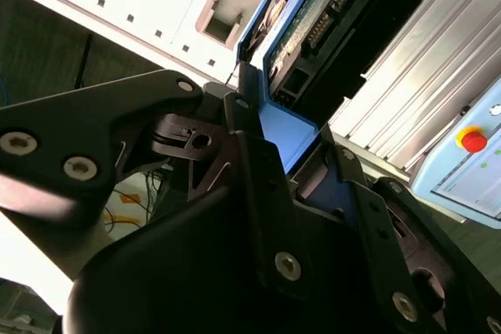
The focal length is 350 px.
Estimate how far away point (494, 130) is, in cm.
47.6
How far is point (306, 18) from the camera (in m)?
0.134
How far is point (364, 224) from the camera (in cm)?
8.9
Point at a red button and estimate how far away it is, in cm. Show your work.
Position in the image: (474, 143)
Endpoints: (466, 134), (482, 150)
Size in the image = √((482 - 466)² + (150 - 134)²) = 23 px
True size ≈ 3.0 cm
Distance from the camera = focal length × true size / size in the image = 350 × 3.0 / 23 = 45.7 cm
